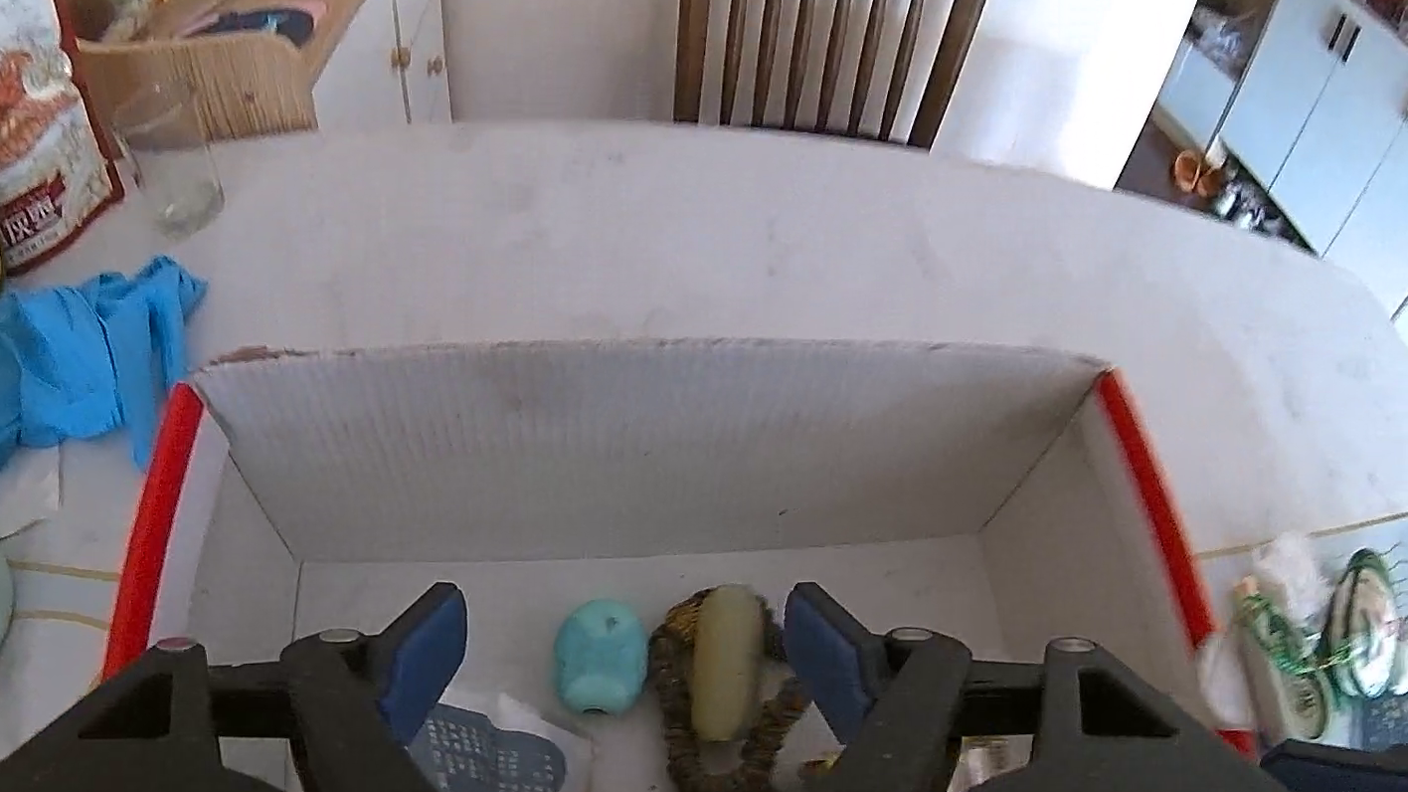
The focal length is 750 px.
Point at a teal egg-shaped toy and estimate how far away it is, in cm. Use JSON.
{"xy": [598, 648], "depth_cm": 22.7}
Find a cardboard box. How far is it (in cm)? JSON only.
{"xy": [973, 495], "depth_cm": 25.3}
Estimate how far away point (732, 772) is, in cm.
20.8
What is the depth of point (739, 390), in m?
0.20
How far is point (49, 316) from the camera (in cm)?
25.8
